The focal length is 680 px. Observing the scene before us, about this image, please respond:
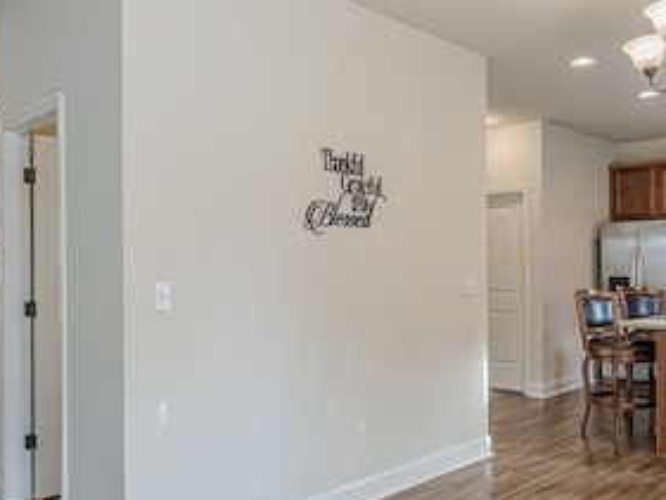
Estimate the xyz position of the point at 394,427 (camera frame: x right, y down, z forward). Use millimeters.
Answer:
(378, 1078, 4083)

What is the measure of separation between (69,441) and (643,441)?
3.96 m

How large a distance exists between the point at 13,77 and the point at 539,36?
3162mm

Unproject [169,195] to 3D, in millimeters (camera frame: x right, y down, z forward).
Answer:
(-709, -234, 3038)

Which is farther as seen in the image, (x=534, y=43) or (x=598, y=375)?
(x=598, y=375)

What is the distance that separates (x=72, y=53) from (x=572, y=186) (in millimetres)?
5480

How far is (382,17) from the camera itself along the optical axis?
4097 millimetres

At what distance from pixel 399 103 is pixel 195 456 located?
238cm

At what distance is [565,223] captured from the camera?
279 inches

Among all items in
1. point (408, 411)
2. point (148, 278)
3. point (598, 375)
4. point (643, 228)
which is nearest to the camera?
point (148, 278)

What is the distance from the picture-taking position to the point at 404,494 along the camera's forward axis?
13.1 ft

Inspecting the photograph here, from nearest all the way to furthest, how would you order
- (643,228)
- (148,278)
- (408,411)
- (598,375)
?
1. (148,278)
2. (408,411)
3. (598,375)
4. (643,228)

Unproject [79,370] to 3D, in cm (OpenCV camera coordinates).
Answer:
(-116, 56, 318)

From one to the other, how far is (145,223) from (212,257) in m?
0.37

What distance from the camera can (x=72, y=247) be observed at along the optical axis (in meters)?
3.25

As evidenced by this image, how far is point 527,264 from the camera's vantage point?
269 inches

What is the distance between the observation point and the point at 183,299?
10.1 ft

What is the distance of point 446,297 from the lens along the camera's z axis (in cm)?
449

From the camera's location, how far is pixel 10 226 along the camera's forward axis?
12.8 feet

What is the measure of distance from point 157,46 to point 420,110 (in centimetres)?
188

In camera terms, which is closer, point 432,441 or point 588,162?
point 432,441

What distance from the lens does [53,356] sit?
13.3 feet

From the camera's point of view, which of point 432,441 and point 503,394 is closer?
point 432,441
